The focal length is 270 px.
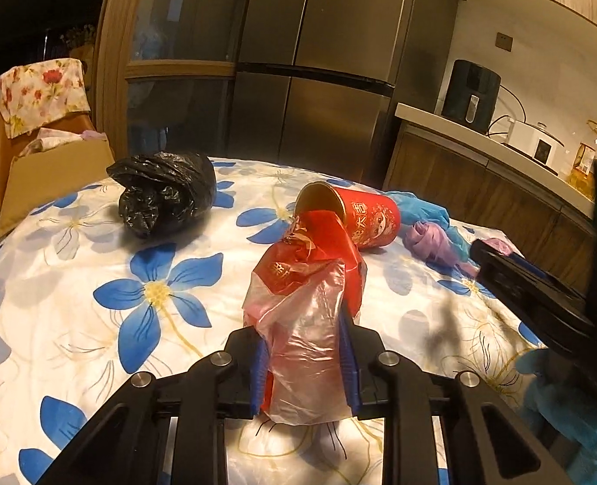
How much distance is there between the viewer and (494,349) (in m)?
0.174

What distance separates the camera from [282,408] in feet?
0.311

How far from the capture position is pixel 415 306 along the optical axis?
0.680ft

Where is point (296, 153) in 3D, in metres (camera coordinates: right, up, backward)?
(-0.006, 0.329, -0.962)

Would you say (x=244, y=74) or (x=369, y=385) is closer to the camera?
(x=369, y=385)

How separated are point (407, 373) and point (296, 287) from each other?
6.0 centimetres

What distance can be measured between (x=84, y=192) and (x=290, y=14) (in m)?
0.945

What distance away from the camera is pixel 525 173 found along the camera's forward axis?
1.869 feet

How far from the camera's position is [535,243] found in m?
0.618

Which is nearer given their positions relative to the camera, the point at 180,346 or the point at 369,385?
the point at 369,385

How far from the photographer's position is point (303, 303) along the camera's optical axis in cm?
10.6

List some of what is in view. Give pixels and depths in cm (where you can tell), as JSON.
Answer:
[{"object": "tipped red canister", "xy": [359, 219], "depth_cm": 21.1}, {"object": "flower-print bench", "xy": [88, 264], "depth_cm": 16.4}, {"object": "red-and-clear plastic bag", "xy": [306, 319]}]

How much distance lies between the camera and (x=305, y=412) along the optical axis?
9.4 centimetres

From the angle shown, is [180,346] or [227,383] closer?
[227,383]

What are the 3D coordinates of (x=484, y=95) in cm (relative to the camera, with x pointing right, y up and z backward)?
(76.7, 61.5, -79.7)

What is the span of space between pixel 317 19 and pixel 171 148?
823 millimetres

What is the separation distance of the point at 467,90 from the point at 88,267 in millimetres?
1240

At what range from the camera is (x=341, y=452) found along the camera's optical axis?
10.7cm
